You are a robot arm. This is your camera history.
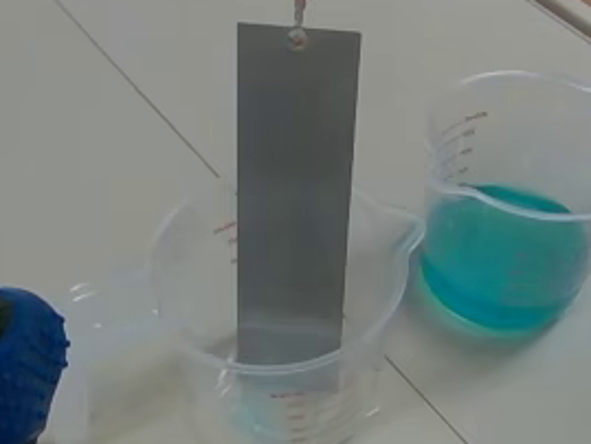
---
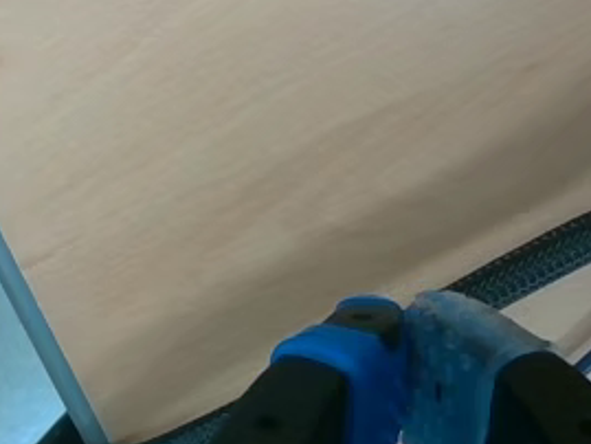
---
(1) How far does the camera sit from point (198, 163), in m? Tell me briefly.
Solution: I'd say 0.264 m.
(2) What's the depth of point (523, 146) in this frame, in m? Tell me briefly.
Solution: Estimated at 0.271 m.
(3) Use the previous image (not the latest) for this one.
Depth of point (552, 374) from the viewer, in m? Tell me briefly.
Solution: Its depth is about 0.377 m.
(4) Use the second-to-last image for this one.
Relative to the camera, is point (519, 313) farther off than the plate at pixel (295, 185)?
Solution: Yes.
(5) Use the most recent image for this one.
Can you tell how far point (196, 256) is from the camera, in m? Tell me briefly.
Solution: Its depth is about 0.269 m.
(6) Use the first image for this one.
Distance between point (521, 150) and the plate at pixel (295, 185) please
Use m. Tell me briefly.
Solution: It's about 0.139 m.
